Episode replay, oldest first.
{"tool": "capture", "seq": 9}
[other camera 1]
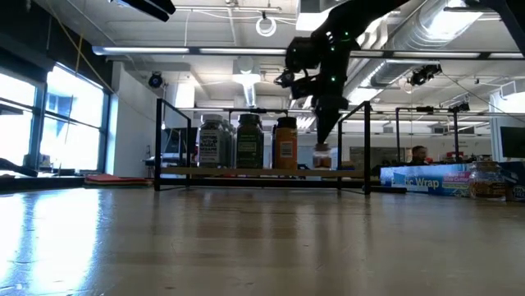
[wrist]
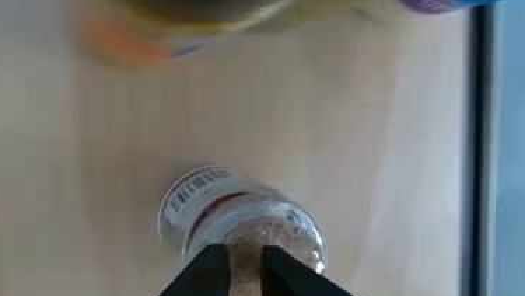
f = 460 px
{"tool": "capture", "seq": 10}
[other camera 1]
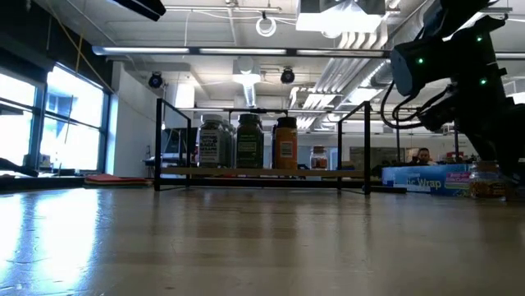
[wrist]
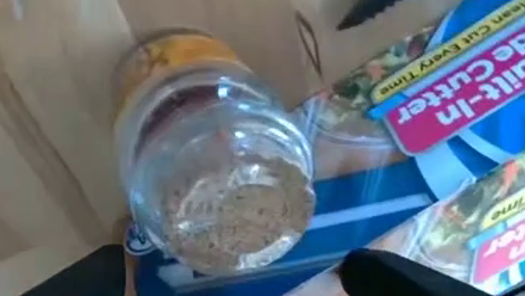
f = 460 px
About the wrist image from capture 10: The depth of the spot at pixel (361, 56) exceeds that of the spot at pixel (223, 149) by 6.7 cm.
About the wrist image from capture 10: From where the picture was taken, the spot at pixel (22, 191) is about 12.9 cm away.
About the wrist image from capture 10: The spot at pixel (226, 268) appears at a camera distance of 9.2 cm.
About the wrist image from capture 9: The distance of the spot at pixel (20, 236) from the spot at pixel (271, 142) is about 9.4 cm.
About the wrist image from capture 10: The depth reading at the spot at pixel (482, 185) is 11.0 cm.
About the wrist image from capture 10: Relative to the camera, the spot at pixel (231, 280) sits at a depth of 11.1 cm.
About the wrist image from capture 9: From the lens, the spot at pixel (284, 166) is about 17.4 cm away.
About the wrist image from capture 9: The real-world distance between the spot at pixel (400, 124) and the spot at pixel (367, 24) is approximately 4.1 cm.
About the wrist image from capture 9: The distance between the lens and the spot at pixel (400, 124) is 19.0 cm.
